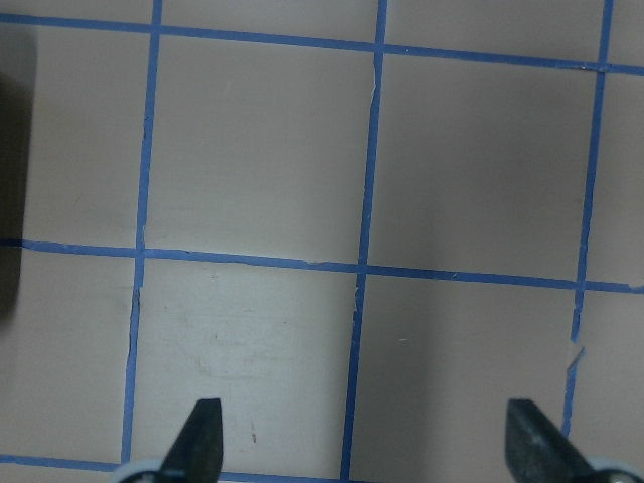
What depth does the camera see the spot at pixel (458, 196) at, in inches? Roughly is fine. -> approximately 20 in
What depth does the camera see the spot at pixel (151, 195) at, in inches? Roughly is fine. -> approximately 20 in
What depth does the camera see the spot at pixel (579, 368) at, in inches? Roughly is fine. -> approximately 20 in
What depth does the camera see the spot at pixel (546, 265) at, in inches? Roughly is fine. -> approximately 20 in
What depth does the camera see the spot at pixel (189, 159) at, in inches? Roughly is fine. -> approximately 20 in
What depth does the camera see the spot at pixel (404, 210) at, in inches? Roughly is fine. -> approximately 20 in
